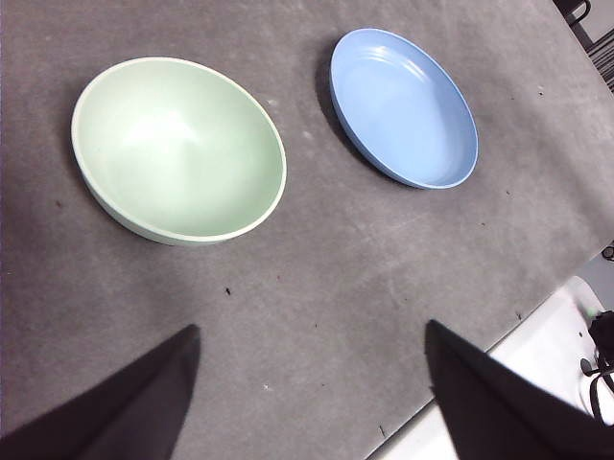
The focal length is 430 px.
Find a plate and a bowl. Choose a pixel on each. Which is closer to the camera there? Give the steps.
Plate: at (403, 106), depth: about 50.0 cm
Bowl: at (177, 148), depth: about 33.3 cm
Compare the depths: 33.3 < 50.0
Closer: bowl
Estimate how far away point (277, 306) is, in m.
0.333
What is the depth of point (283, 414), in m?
0.304
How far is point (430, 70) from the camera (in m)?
0.528
